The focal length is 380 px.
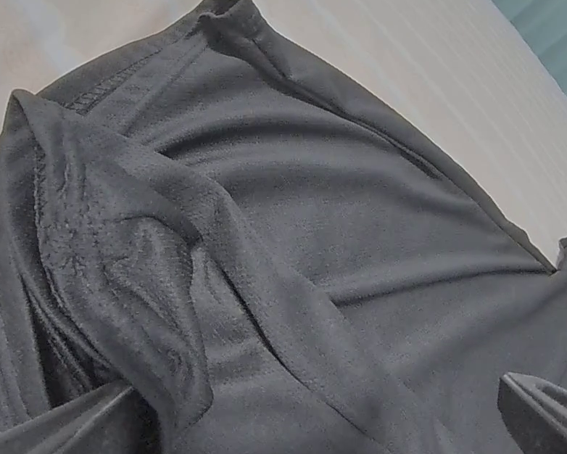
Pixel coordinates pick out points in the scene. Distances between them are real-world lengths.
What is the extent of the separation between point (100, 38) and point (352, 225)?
0.547 ft

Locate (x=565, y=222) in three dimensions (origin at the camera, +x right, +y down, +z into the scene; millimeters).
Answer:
(381, -2, 425)

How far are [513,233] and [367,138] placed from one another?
172mm

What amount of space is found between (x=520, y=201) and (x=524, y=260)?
105mm

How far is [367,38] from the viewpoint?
32.2cm

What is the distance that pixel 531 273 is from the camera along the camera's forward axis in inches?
11.56

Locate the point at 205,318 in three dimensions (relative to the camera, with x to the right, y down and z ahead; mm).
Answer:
(-29, 34, 138)

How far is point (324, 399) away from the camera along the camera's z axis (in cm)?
14.6

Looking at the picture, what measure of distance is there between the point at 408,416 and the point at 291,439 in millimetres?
64

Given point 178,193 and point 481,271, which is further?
point 481,271

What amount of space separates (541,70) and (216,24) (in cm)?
111.5

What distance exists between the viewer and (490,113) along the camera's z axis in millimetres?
421

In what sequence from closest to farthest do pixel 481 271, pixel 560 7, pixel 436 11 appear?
pixel 481 271
pixel 436 11
pixel 560 7

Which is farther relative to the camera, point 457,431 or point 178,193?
point 457,431

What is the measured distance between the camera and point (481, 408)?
7.74 inches

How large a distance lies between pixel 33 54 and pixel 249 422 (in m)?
0.182

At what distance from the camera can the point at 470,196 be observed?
0.920ft

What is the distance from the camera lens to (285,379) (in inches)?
5.63

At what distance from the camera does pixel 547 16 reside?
1107 mm

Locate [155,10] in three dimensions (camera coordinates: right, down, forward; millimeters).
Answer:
(-77, -125, 195)

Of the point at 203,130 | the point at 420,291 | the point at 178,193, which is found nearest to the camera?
the point at 178,193

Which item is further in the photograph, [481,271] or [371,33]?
[371,33]

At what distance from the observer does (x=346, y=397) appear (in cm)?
15.0
